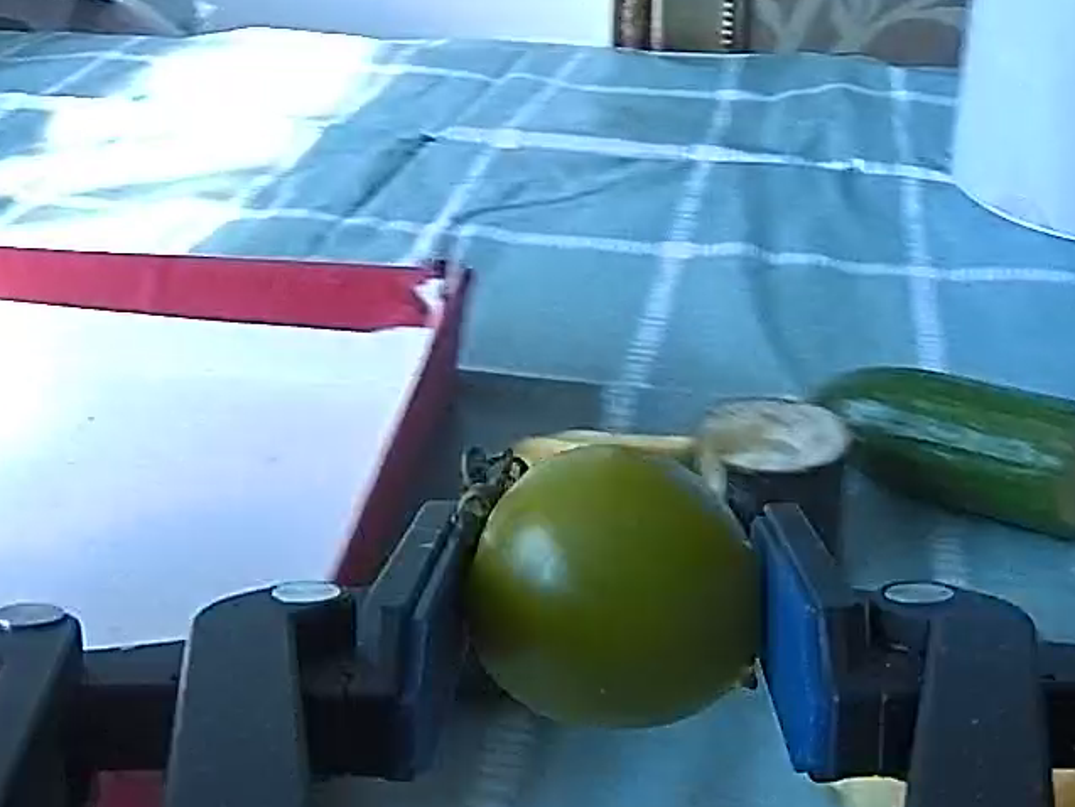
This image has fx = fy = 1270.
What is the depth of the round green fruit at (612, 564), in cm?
13.1
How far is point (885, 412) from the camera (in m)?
0.310
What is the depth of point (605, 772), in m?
0.226
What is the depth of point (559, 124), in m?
0.587
